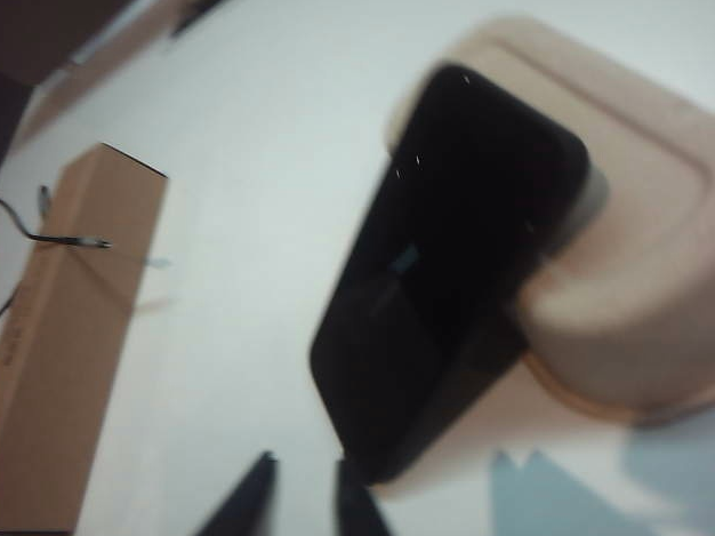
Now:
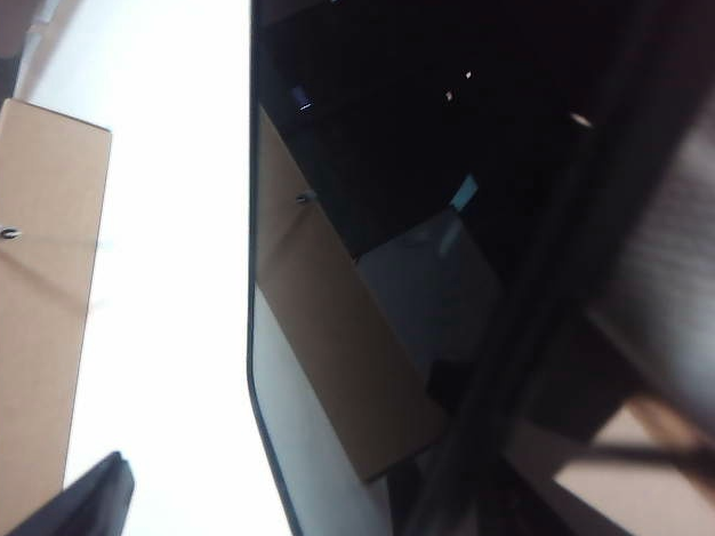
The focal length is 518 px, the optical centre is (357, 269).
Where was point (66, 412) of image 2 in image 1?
[107, 388]
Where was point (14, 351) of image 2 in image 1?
[78, 334]
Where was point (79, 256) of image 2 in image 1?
[132, 269]
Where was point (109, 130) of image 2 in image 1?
[166, 177]
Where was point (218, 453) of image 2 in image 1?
[272, 405]
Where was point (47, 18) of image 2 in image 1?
[80, 60]
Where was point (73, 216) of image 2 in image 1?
[133, 238]
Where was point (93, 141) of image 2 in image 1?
[154, 183]
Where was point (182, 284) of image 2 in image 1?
[242, 297]
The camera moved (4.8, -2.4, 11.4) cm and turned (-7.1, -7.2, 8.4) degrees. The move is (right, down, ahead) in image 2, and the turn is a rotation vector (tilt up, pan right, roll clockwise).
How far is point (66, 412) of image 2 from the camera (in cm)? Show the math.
Match in image 1: (107, 388)
Lens distortion: small
With the camera's turn undone = (107, 388) rotated by (7.1, 7.2, -8.4) degrees = (201, 346)
Disparity in x = 201 − 66 = 135 px
Pixels from centre = 201 − 357 = -156 px
Depth = (focal length × move right − pixels from centre × move ahead) ÷ disparity = (518 × 4.8 − (-156) × 11.4) ÷ 135 = (2486.4 − (-1778.4)) ÷ 135 = 4264.8 ÷ 135 = 31.6 cm
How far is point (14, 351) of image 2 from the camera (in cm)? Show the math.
Match in image 1: (78, 334)
Lens distortion: small
With the camera's turn undone = (78, 334) rotated by (7.1, 7.2, -8.4) degrees = (166, 301)
Disparity in x = 166 − 14 = 152 px
Pixels from centre = 166 − 357 = -191 px
Depth = (focal length × move right − pixels from centre × move ahead) ÷ disparity = (518 × 4.8 − (-191) × 11.4) ÷ 152 = (2486.4 − (-2177.4)) ÷ 152 = 4663.8 ÷ 152 = 30.7 cm
